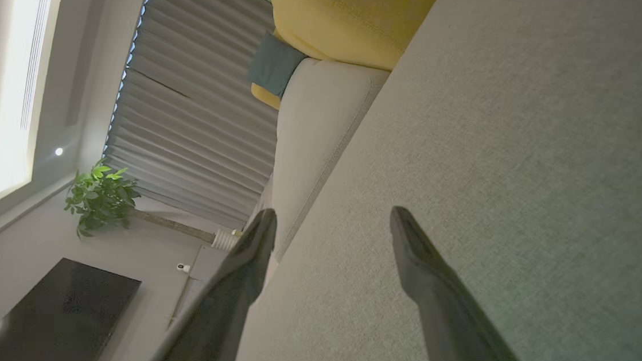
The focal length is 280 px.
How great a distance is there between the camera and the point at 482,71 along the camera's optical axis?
0.691ft

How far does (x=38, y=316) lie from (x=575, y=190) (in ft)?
10.54

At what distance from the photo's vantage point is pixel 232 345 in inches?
2.64

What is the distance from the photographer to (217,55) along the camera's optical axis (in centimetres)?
347.0

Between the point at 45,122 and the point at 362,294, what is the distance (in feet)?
13.37

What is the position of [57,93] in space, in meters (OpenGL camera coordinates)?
(-2.742, 0.910, -2.963)

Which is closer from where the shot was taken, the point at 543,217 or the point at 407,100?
the point at 543,217

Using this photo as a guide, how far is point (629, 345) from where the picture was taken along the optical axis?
8.9 cm

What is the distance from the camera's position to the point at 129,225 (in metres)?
3.42

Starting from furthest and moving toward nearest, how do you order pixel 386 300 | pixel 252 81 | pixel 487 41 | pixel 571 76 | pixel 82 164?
pixel 82 164 → pixel 252 81 → pixel 487 41 → pixel 386 300 → pixel 571 76

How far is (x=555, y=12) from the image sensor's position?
17.2 cm

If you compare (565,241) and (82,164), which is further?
(82,164)

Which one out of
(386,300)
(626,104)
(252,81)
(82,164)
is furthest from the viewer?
(82,164)

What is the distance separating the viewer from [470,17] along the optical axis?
10.31 inches

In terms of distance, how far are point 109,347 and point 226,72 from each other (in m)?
3.04

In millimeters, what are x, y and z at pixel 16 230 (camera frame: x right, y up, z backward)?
(-3029, -492, -2737)

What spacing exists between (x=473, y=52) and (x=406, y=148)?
9.4 centimetres

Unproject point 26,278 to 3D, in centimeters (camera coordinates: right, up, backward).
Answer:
(-258.9, -85.4, -239.9)

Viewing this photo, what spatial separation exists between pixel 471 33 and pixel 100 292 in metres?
3.27

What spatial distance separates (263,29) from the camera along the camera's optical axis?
3407 mm

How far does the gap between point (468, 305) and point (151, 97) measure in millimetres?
4241

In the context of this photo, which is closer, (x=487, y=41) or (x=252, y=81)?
(x=487, y=41)

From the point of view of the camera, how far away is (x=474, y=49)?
23.3cm
